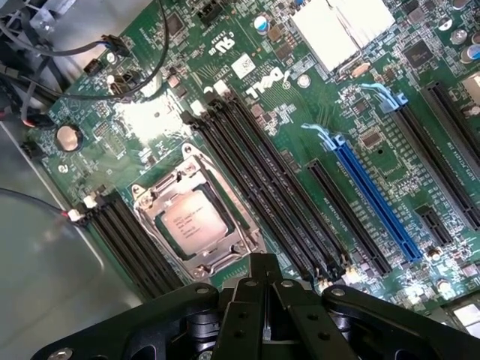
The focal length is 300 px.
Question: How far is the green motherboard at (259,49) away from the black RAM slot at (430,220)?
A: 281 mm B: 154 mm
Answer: B: 154 mm

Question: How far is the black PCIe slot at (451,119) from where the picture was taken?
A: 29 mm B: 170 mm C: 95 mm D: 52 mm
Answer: B: 170 mm

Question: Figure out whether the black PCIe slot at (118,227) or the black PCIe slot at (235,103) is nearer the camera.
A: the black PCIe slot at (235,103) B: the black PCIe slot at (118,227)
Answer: A: the black PCIe slot at (235,103)

